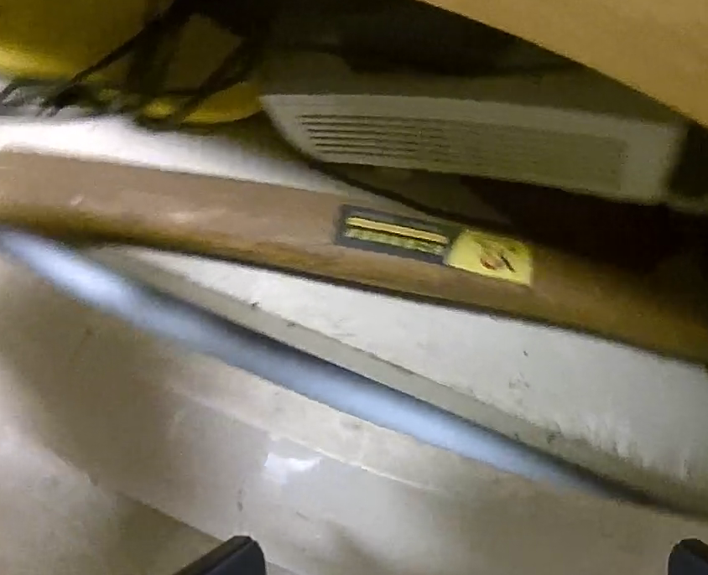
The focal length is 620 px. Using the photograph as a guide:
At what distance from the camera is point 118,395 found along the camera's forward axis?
0.634 feet

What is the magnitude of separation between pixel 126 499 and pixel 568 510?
10.73 inches

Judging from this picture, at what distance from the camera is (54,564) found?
301mm

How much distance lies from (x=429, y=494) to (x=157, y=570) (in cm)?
22.0

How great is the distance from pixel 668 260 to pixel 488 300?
80mm

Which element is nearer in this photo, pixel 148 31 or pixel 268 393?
pixel 268 393

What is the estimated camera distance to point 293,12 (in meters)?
0.225

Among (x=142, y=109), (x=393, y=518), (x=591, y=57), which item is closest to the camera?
(x=591, y=57)

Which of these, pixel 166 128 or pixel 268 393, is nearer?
pixel 268 393

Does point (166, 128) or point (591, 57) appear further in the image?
point (166, 128)

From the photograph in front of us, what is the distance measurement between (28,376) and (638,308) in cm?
22.7

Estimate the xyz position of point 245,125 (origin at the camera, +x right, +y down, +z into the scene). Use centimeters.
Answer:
(-4.7, -6.9, 25.6)

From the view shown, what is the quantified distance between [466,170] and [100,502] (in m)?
0.275

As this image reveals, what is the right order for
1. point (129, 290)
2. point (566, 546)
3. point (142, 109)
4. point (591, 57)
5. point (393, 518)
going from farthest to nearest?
point (142, 109) > point (129, 290) > point (393, 518) > point (566, 546) > point (591, 57)

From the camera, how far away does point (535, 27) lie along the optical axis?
9.4 cm

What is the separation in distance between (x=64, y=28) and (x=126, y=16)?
0.029 metres

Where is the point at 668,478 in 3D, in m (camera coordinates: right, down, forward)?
(0.102, 0.061, 0.178)

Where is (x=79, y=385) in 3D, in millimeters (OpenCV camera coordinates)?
(-97, 30, 201)

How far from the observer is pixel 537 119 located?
18.6cm

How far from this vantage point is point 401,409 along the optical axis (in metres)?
0.195

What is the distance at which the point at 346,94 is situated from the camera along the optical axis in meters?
0.219

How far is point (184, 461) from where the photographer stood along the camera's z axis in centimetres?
21.0

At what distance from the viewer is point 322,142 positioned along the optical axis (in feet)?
0.777
